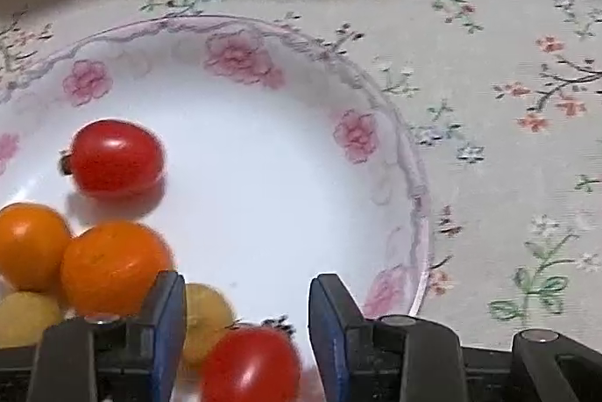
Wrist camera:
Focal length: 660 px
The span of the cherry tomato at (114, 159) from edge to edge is 38 millimetres.
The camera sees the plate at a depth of 239 millimetres.
